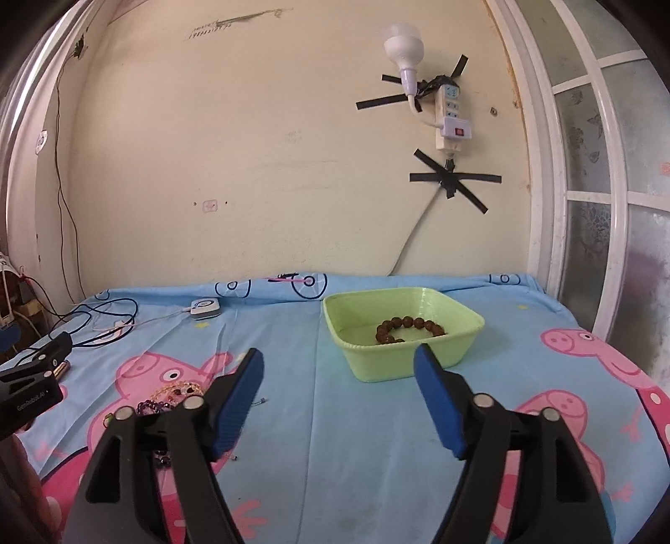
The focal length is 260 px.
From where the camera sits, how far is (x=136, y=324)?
15.13 inches

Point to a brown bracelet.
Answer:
[408,329]

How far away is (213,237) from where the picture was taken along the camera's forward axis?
49.4 centimetres

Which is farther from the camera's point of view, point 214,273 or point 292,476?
point 214,273

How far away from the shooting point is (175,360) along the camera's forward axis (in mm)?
288

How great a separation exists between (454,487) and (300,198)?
0.497 meters

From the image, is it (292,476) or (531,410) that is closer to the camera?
(292,476)

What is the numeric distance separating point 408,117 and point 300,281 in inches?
16.06

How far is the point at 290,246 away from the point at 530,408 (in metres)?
0.476

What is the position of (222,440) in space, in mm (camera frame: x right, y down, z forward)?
(-35, 47, 62)

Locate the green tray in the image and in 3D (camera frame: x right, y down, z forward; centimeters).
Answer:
(457,354), at (13.2, 7.5, 25.2)

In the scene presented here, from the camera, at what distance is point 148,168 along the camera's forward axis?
1.439 feet

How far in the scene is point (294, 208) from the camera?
48.5 cm

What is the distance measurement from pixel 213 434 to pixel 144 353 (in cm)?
34.8

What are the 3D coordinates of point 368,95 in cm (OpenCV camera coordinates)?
(6.6, -39.2, 41.8)

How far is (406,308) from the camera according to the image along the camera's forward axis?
38.4 centimetres

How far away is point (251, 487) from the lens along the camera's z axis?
0.134m

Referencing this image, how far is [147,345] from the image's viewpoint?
0.318 metres

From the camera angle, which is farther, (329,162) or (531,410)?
(329,162)
